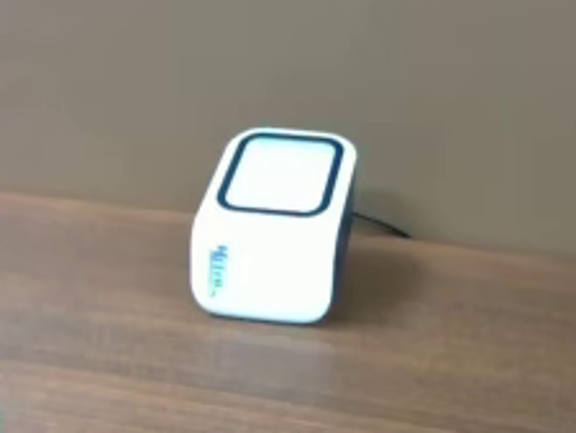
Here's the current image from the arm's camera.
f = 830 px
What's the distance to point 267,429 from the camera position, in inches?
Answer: 16.5in
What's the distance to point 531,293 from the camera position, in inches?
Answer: 21.8in
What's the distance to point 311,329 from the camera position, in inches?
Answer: 20.2in
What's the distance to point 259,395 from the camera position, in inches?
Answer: 17.7in
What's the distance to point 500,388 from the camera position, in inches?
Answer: 17.6in
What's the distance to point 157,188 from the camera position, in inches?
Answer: 27.6in
